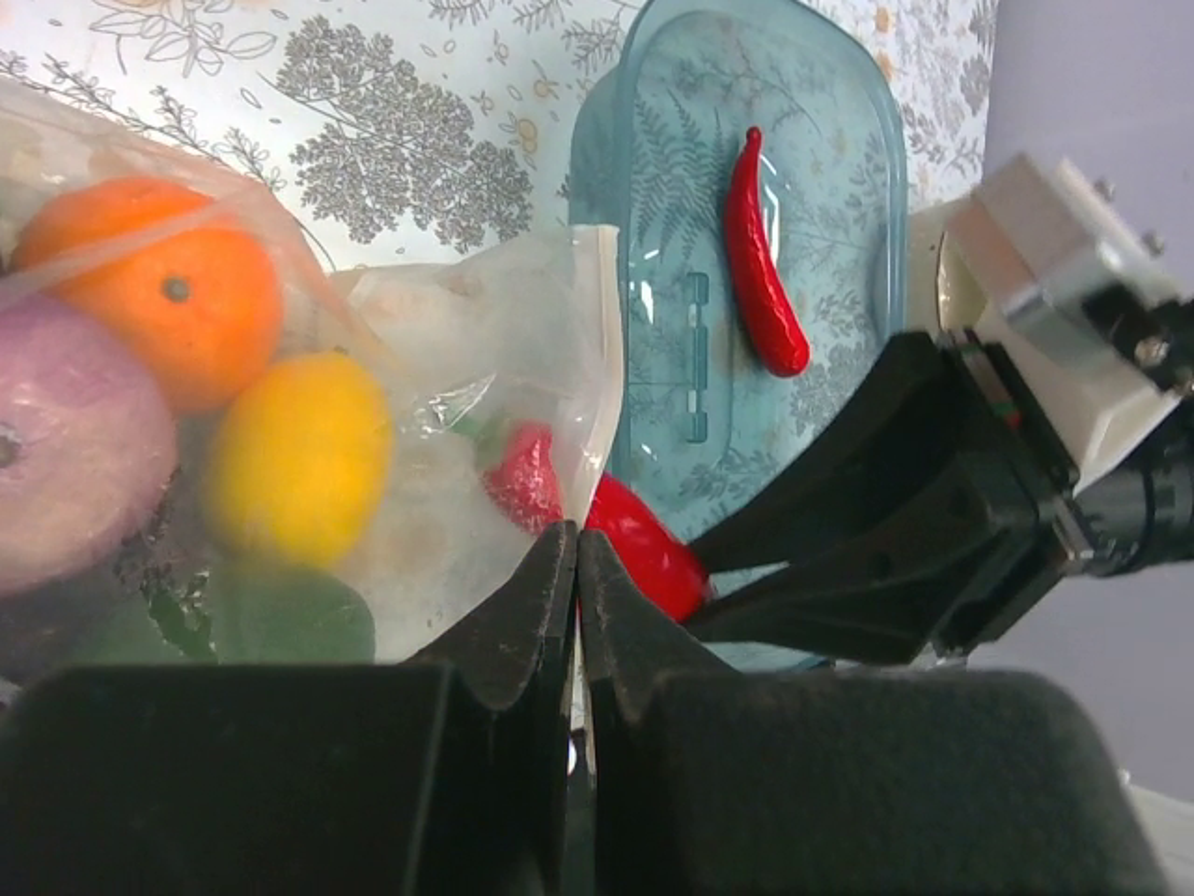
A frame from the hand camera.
Taking the lemon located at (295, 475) as reference, does the purple fruit located at (88, 448) lie to the right or left of it in the picture? -> left
Check this for me: is the lemon wider than 3 centimeters? Return a boolean. -> true
